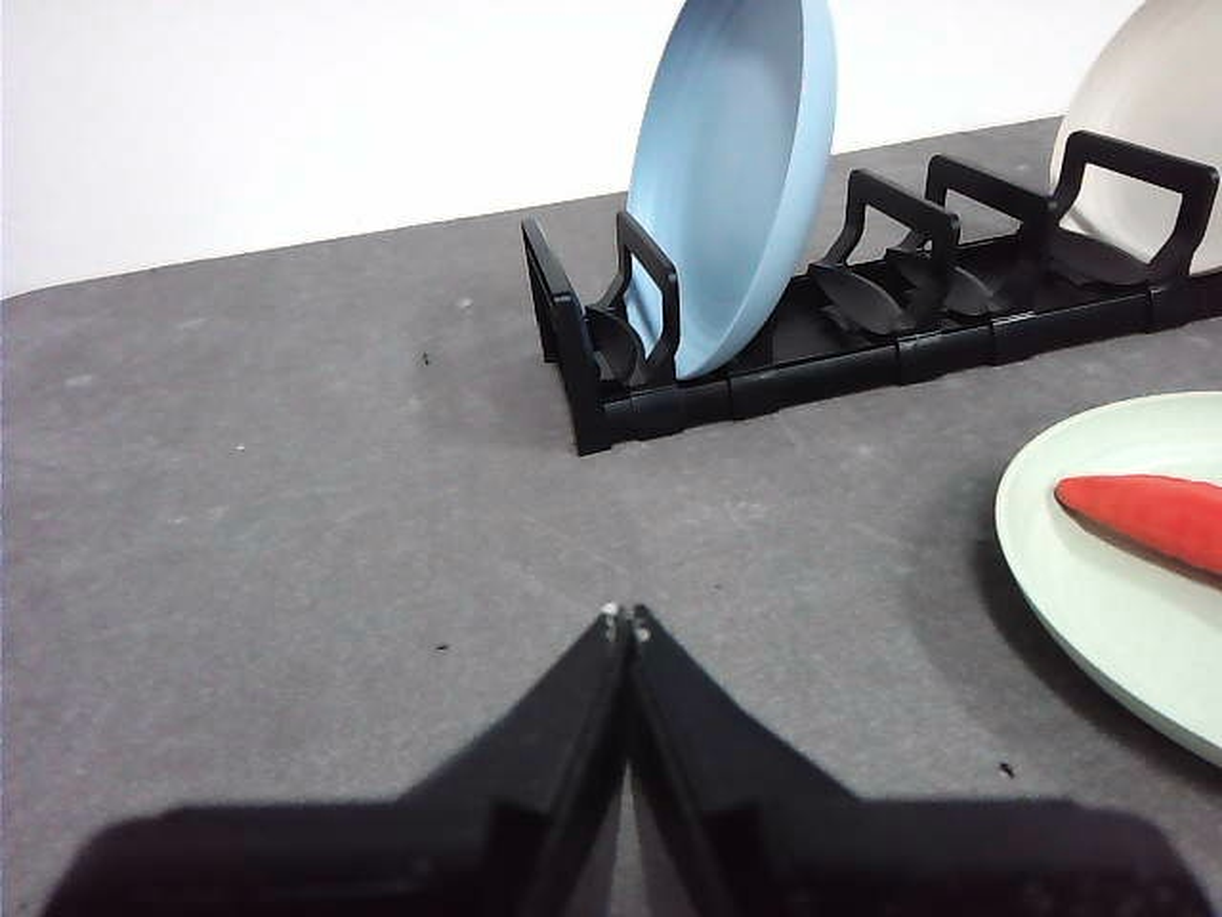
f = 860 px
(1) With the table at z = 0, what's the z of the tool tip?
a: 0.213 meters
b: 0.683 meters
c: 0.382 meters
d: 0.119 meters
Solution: d
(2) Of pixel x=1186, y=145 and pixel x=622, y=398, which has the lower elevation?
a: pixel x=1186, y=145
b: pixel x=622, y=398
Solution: b
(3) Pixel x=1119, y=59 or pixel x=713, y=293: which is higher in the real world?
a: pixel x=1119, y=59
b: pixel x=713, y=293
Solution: a
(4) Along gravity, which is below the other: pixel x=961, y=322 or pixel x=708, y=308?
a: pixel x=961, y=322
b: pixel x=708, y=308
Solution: a
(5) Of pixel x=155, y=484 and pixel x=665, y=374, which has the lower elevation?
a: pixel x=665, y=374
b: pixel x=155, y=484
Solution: b
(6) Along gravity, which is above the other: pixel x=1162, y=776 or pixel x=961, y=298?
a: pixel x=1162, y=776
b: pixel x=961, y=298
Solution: b
